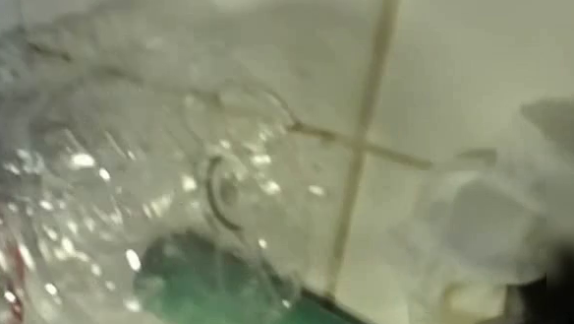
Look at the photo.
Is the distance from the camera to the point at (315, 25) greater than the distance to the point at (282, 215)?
no
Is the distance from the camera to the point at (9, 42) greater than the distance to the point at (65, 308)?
yes
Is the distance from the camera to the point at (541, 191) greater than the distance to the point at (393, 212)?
no
